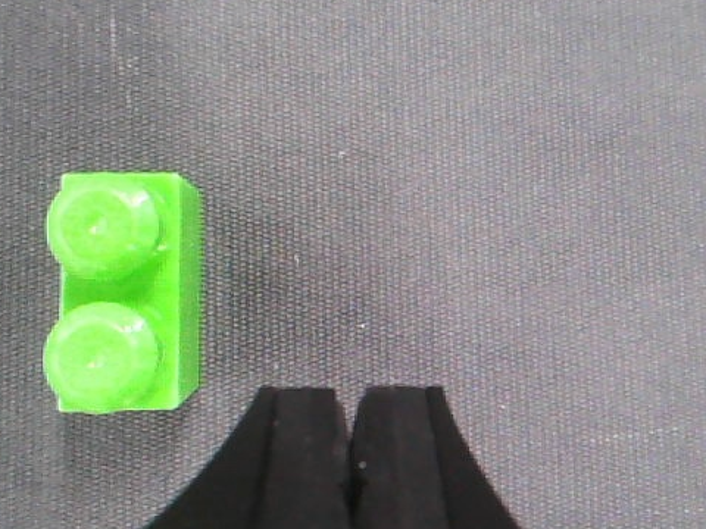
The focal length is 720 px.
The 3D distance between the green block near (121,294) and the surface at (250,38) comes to 93 mm.
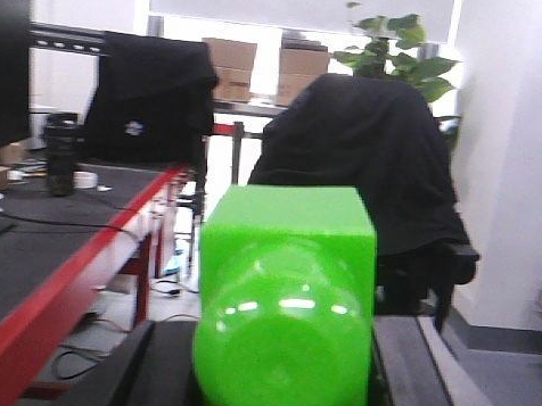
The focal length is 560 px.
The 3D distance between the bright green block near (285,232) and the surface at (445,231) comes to 1614 mm.
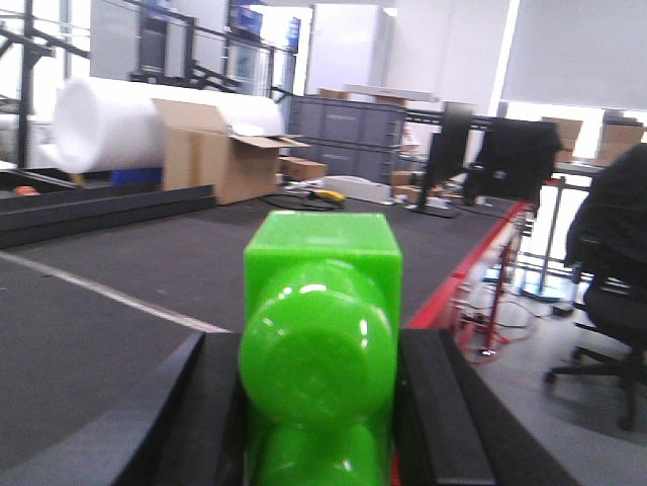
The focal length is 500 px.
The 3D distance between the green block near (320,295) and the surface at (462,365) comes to 37 mm.
